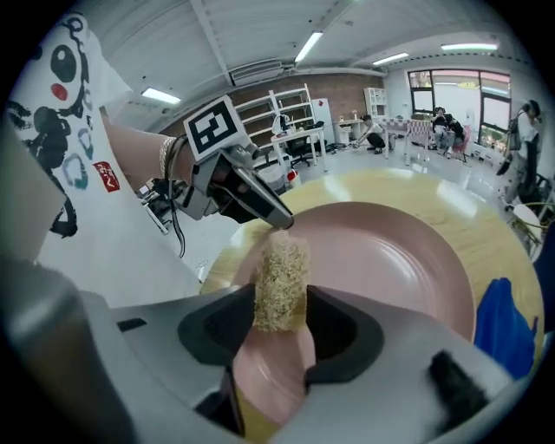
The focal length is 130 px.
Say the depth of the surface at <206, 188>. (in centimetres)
~15.4 centimetres.
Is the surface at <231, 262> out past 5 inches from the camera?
Yep.
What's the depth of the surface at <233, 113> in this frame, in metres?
~0.124 metres.
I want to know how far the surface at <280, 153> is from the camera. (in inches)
~78.1 inches.
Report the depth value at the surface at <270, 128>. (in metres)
~3.280 metres.
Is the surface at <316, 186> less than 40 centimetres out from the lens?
Yep.
